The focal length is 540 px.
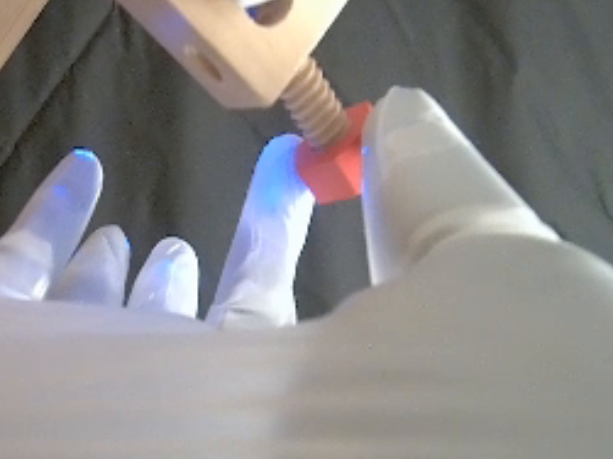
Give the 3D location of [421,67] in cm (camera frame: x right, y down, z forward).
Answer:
(12.0, -16.8, 69.8)

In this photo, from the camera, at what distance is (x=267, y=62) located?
0.125 metres

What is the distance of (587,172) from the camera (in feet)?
2.665

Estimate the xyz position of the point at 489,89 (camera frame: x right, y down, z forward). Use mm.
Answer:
(203, -149, 739)

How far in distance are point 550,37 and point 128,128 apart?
0.520m

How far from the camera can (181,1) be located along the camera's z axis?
0.114 meters

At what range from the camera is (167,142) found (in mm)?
576

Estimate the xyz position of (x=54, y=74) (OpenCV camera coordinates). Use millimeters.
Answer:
(-253, -146, 519)

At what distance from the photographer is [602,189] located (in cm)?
82.5

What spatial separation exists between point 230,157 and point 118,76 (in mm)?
143

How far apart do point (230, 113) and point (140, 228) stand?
0.156 meters

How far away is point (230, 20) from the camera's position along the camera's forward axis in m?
0.120

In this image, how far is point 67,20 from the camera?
1.706 ft

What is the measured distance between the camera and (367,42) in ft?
2.187

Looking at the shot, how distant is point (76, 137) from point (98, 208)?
71mm

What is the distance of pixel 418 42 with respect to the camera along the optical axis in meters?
0.694
